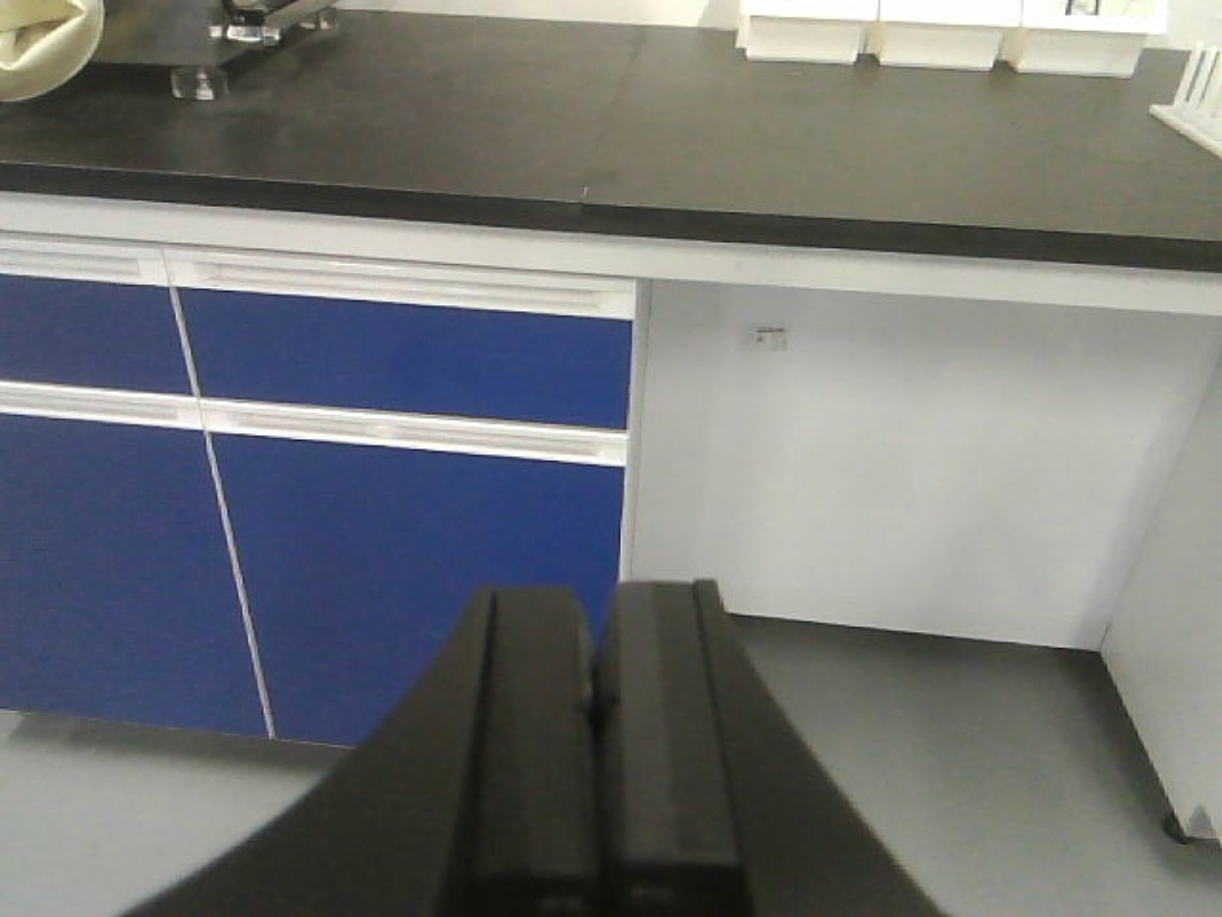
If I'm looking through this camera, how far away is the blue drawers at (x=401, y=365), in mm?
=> 817 millimetres
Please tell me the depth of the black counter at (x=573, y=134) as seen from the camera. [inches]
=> 33.5 inches
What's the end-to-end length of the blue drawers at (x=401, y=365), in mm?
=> 383 millimetres
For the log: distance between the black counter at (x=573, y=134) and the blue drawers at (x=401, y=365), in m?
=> 0.259 metres
